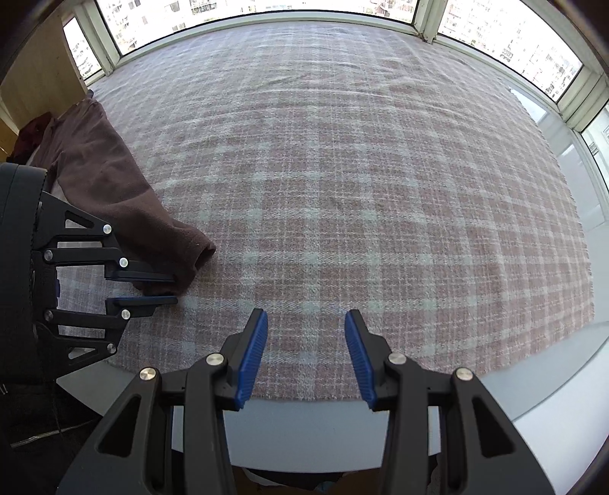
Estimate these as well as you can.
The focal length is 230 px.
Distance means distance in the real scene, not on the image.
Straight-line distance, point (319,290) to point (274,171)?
14.3 cm.
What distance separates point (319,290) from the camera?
21.6 cm.
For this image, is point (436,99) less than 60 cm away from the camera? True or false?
True.
